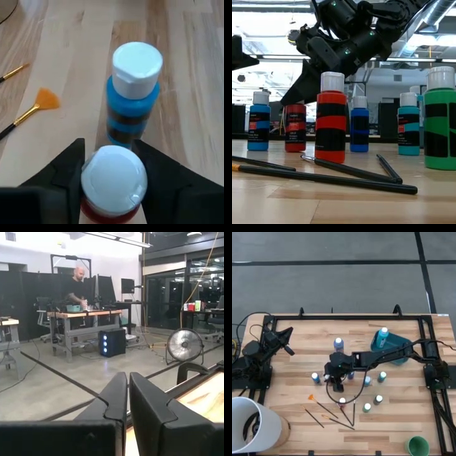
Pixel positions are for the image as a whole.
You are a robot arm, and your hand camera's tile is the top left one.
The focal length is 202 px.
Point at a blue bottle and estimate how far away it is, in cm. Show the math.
Position in the image: (134, 93)
Edge pixels: (106, 88), (156, 99)
Apparent size = sqrt((156 - 106)^2 + (99 - 88)^2) = 51 px
Real size: about 3.1 cm
Distance from the camera = focal length * real size / apparent size = 202 * 3.1 / 51 = 12.3 cm
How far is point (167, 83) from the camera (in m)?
0.22
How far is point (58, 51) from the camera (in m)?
0.25
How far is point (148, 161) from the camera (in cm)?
8.0
